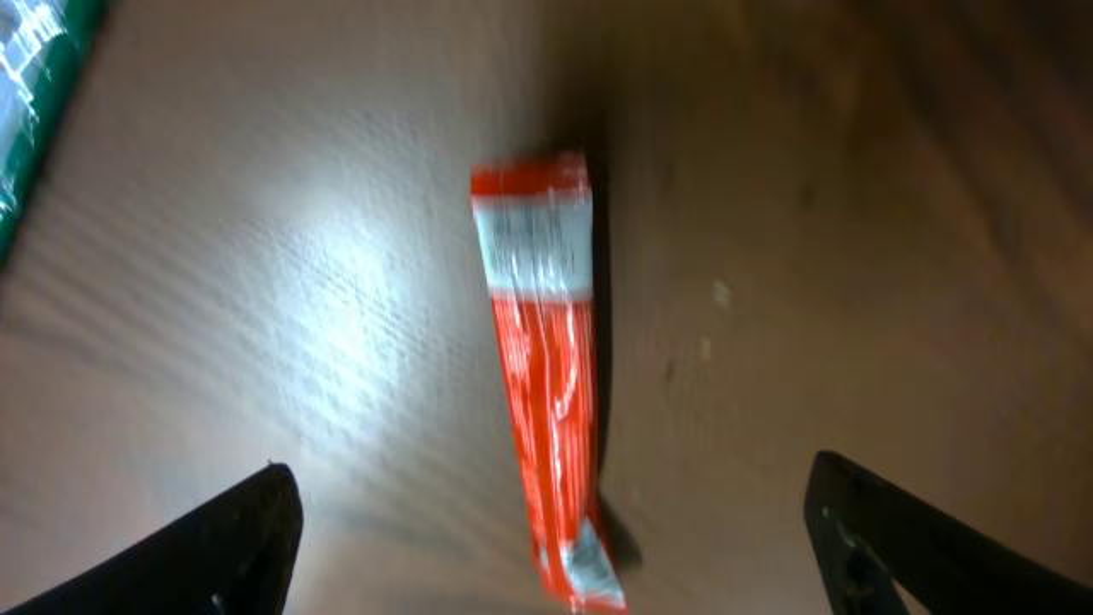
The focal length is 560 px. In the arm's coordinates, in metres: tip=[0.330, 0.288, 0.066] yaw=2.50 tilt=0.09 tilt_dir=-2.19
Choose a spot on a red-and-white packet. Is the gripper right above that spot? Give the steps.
Red-and-white packet: pixel (530, 195)
Where the gripper would land: (542, 362)
Error right in the picture ≈ -0.003 m
Error up in the picture ≈ 0.045 m
Picture right, in the arm's axes = (cos(yaw), sin(yaw)) = (cos(2.50), sin(2.50)) = (-0.801, 0.598)
Picture up, in the arm's axes = (-sin(yaw), cos(yaw)) = (-0.598, -0.801)
Move = error right × picture right + error up × picture up = -0.003 × (-0.801, 0.598) + 0.045 × (-0.598, -0.801) = (-0.025, -0.038) m
New position = tip + move = (0.330, 0.288) + (-0.025, -0.038) = (0.305, 0.250) m
Length of the move = √((-0.025)² + (-0.038)²) = 0.045 m
Lined up (within 0.02 m)? 0.045 ≥ 0.02, so no
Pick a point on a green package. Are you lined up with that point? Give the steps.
Green package: pixel (55, 28)
Where the gripper would land: (542, 362)
Error right in the picture ≈ -0.113 m
Error up in the picture ≈ 0.083 m
Picture right, in the arm's axes = (cos(yaw), sin(yaw)) = (cos(2.50), sin(2.50)) = (-0.801, 0.598)
Picture up, in the arm's axes = (-sin(yaw), cos(yaw)) = (-0.598, -0.801)
Move = error right × picture right + error up × picture up = -0.113 × (-0.801, 0.598) + 0.083 × (-0.598, -0.801) = (0.041, -0.134) m
New position = tip + move = (0.330, 0.288) + (0.041, -0.134) = (0.371, 0.154) m
Length of the move = √(0.041² + (-0.134)²) = 0.140 m
Lined up (within 0.02 m)? 0.140 ≥ 0.02, so no
